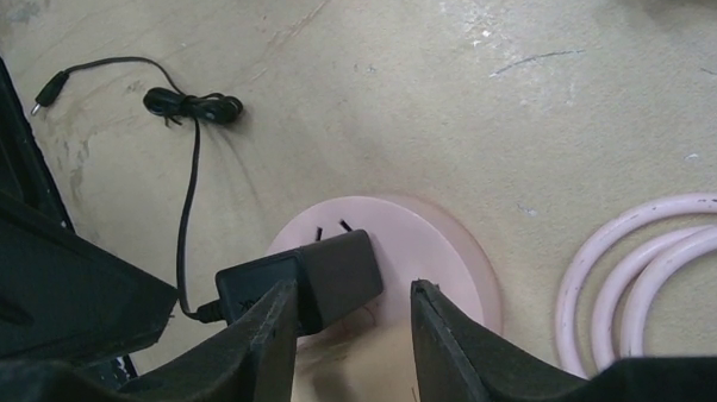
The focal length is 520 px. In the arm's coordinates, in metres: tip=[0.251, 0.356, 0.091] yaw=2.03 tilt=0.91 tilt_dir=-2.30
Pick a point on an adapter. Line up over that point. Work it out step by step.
Adapter: pixel (332, 271)
Going straight down, the gripper lands at: (436, 260)
Error right in the image: about -0.014 m
Error up in the image: about 0.003 m
Image right, in the arm's axes = (cos(yaw), sin(yaw)) = (cos(2.03), sin(2.03)) = (-0.443, 0.896)
Image up, in the arm's axes = (-sin(yaw), cos(yaw)) = (-0.896, -0.443)
Move = error right * image right + error up * image up = -0.014 * (-0.443, 0.896) + 0.003 * (-0.896, -0.443) = (0.004, -0.014) m
Target = tip + move = (0.251, 0.356) + (0.004, -0.014) = (0.255, 0.342) m
Distance to move = sqrt(0.004^2 + (-0.014)^2) = 0.015 m
Lined up before moving (within 0.02 m)? 0.015 < 0.02, so yes
